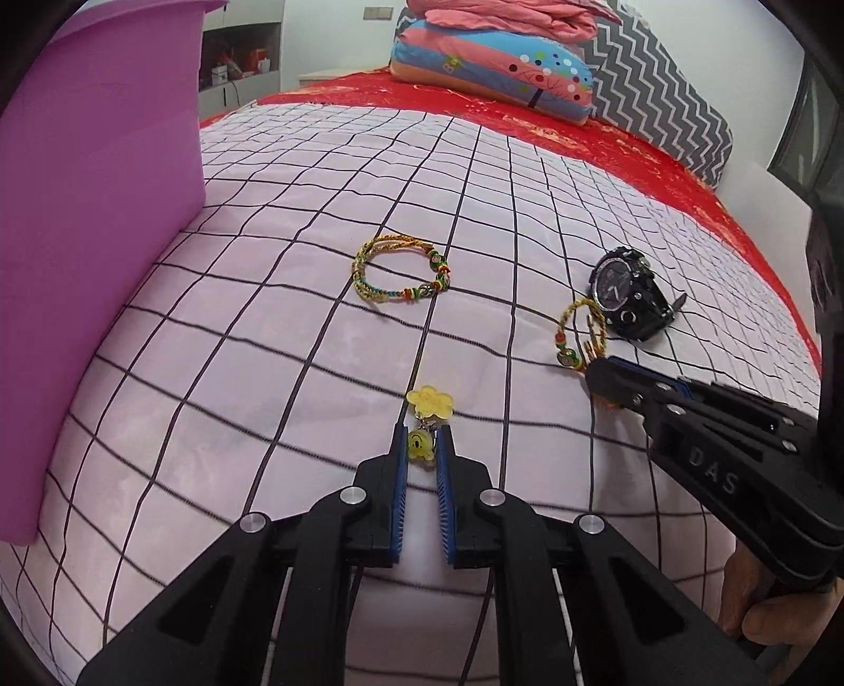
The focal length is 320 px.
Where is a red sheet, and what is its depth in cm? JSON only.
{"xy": [625, 155], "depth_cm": 71.2}
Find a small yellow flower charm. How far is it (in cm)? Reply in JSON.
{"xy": [432, 403], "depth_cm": 13.7}
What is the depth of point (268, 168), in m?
0.250
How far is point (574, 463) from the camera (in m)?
0.136
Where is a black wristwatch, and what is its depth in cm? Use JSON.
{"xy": [625, 291], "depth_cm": 17.5}
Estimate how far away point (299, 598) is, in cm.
4.2
